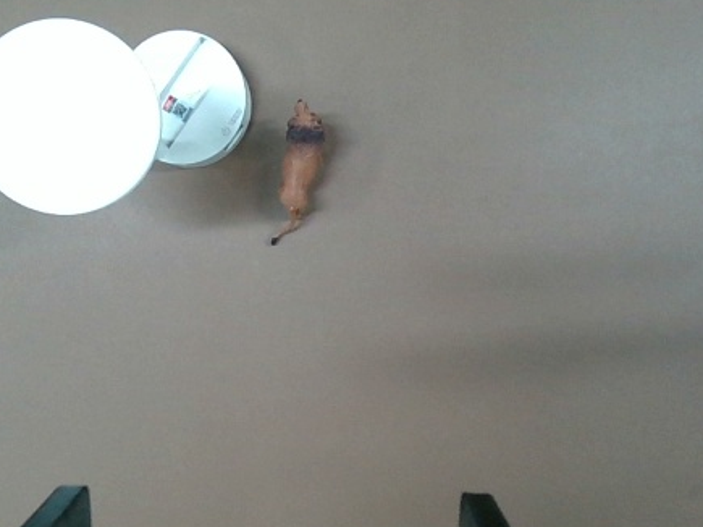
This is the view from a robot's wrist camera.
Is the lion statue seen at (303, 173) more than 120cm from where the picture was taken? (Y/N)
N.
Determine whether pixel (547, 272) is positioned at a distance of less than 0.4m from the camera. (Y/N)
N.
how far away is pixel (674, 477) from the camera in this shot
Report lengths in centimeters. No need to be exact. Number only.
63
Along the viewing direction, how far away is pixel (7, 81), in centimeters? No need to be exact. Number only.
37
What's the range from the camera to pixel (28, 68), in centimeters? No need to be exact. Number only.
37
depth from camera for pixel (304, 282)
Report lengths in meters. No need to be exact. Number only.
0.61
